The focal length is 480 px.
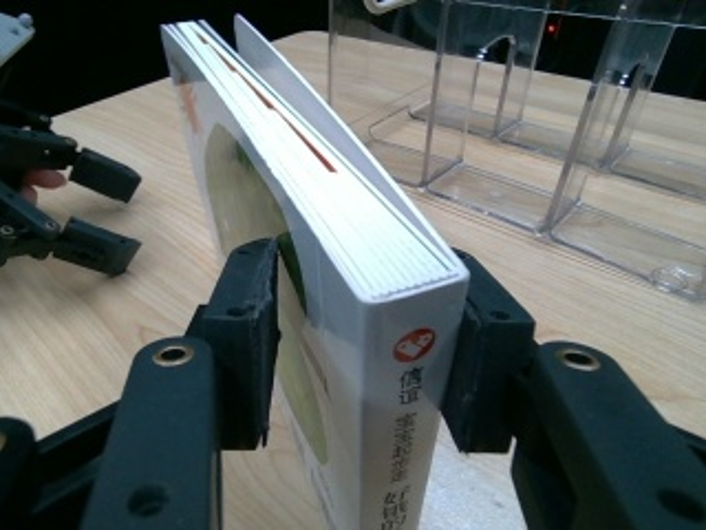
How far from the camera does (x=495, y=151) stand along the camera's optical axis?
14.47 inches

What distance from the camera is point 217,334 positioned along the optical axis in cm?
7.4

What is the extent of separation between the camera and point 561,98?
0.45 m

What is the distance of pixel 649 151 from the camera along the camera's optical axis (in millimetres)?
366

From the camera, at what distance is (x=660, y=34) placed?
28.4 cm

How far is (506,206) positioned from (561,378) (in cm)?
25.0

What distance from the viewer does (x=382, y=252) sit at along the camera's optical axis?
7.9 centimetres

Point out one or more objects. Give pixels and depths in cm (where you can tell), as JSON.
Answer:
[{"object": "clear rack", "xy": [557, 144]}, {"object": "book", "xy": [327, 221], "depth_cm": 8.4}]

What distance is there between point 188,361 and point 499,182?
29.6 centimetres

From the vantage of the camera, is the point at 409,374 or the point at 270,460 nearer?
the point at 409,374

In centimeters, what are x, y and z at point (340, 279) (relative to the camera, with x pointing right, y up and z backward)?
(-0.2, -0.2, -7.5)

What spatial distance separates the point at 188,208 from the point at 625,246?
26.2 centimetres

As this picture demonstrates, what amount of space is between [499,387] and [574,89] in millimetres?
460

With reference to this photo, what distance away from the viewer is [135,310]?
0.24m

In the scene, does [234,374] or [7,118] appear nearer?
[234,374]

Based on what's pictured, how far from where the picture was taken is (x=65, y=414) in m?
0.19

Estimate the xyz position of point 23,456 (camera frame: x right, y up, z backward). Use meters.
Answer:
(-0.038, -0.022, -0.052)

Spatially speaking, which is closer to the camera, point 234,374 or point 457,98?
point 234,374
